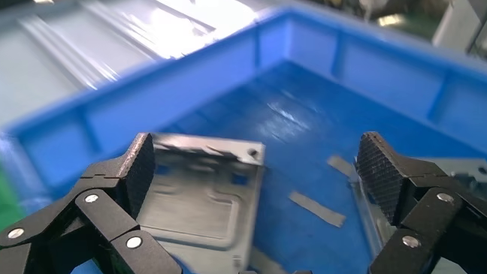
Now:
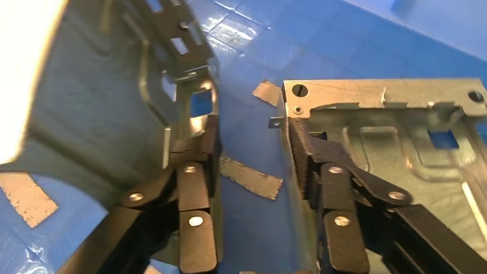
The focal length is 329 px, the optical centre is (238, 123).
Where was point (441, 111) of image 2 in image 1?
[462, 180]
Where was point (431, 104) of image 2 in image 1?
[453, 174]
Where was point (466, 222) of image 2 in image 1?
hidden
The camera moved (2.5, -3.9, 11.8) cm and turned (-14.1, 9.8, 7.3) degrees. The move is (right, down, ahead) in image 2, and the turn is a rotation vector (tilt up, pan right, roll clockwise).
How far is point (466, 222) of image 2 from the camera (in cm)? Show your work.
Same point in image 1: hidden, so can't triangulate
Estimated depth ≈ 15.9 cm
